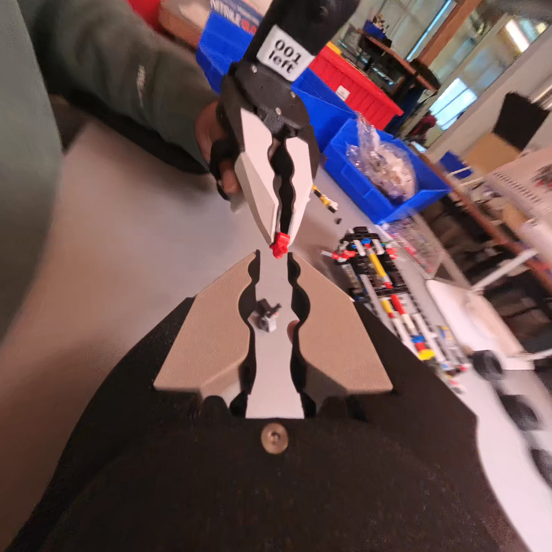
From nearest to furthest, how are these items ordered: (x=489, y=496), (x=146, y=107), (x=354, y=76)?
(x=489, y=496), (x=146, y=107), (x=354, y=76)

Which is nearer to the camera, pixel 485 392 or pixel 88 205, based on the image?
pixel 88 205

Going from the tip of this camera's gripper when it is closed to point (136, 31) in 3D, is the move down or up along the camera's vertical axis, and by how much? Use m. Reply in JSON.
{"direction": "up", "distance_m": 0.224}

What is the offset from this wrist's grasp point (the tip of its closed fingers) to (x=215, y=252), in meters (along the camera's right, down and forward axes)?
(-0.064, -0.010, 0.090)

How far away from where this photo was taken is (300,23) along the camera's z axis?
0.164 meters

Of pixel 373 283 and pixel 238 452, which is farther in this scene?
pixel 373 283

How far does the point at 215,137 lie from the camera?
0.213 meters

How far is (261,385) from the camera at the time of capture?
187mm

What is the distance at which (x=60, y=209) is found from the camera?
19.1cm

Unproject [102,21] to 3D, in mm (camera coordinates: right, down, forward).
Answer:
(-161, -237, 216)

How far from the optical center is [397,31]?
181.17 inches

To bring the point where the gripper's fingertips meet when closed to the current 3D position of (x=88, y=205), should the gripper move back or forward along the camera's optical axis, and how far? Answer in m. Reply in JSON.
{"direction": "forward", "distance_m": 0.051}

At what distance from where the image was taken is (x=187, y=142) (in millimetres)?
248

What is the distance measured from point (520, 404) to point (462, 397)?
0.301 ft

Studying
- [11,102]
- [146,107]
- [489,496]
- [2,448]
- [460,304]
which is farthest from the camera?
[460,304]

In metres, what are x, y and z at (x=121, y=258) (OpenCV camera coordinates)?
(-0.128, -0.015, 0.192)

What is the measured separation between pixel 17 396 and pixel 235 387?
139 millimetres

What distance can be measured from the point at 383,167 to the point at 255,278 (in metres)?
0.531

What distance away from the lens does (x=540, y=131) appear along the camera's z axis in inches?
130.95

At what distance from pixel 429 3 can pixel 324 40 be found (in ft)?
23.303

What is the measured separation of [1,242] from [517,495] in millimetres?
502

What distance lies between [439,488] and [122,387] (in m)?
0.075

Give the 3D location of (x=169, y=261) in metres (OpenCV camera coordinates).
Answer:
(-0.098, -0.014, 0.212)

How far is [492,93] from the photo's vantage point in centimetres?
373.1

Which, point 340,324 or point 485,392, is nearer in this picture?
point 340,324

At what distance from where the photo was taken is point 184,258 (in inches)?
8.69

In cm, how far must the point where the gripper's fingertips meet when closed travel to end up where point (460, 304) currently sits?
47.5
